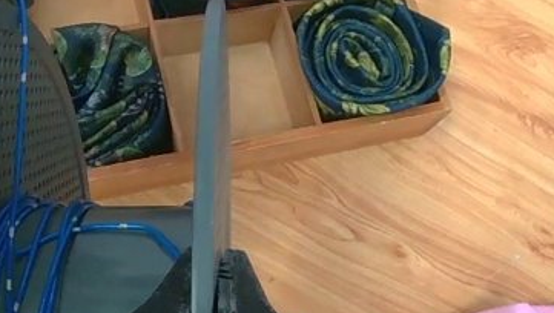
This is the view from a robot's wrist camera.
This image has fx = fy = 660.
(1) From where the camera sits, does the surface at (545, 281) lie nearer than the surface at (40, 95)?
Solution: No
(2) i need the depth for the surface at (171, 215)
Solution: 184 mm
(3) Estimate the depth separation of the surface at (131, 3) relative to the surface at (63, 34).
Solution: 85 mm
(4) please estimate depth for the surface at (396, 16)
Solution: 431 mm
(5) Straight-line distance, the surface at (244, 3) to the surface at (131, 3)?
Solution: 89 mm
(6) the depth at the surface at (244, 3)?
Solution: 411 mm
